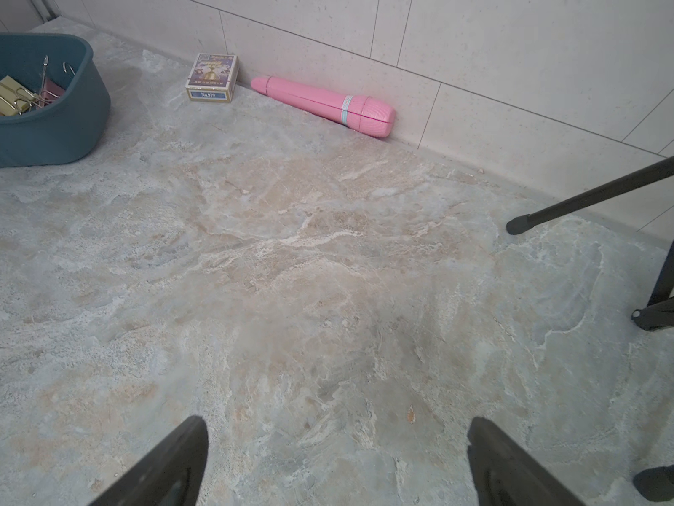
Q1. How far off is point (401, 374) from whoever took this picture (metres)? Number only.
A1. 0.249

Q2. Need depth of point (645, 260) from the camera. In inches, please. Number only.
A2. 13.0

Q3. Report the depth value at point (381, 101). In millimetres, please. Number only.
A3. 400

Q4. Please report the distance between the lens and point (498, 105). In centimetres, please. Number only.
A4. 35.6

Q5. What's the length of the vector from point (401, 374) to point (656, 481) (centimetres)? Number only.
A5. 19.6

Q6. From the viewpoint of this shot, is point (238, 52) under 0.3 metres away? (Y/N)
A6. N

